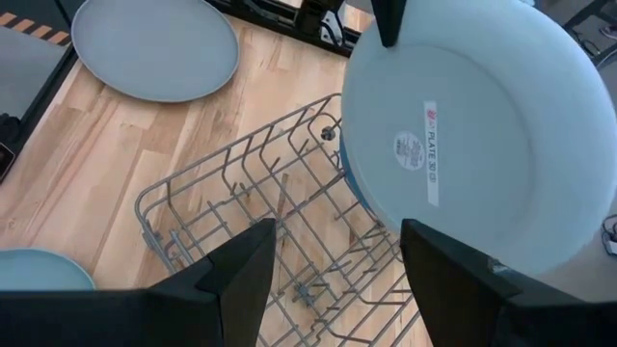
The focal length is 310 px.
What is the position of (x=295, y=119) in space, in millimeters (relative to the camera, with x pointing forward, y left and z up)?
(580, 28, 105)

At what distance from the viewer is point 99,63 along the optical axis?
0.492 meters

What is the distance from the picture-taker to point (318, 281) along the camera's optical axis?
477mm

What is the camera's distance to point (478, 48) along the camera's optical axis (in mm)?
218

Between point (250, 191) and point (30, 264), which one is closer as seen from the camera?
point (30, 264)

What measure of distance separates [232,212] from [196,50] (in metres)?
0.314

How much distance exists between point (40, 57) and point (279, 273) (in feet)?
1.604

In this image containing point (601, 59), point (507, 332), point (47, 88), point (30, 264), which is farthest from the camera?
point (601, 59)

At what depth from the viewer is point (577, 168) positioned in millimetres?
194

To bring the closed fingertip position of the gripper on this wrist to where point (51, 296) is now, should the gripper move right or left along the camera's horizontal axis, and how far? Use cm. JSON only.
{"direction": "left", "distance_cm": 3.9}

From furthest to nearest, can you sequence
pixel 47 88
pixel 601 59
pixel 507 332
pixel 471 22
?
pixel 601 59 → pixel 47 88 → pixel 471 22 → pixel 507 332

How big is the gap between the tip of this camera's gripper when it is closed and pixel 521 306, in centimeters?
6.1

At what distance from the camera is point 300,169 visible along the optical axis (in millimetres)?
544

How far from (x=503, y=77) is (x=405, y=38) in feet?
0.275

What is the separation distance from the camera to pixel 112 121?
467 millimetres

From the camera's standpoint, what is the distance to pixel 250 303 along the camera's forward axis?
0.243 feet

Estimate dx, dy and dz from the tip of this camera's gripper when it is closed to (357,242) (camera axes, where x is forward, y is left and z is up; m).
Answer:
(0.406, -0.067, -0.093)

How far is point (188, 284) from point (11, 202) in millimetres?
478

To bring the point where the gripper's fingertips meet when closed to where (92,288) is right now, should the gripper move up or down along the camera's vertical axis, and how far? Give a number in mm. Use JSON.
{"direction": "down", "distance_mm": 116}

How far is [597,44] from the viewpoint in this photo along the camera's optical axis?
307.1 centimetres

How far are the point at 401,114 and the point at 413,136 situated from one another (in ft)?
0.075

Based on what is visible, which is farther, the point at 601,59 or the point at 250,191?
the point at 601,59

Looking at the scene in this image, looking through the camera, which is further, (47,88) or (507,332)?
(47,88)

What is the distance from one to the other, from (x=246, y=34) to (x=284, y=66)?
0.337ft

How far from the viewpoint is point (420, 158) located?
11.01 inches

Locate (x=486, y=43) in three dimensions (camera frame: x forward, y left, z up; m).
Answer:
(0.214, -0.122, 0.091)

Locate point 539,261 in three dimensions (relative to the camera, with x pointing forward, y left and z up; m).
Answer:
(0.222, -0.165, -0.062)
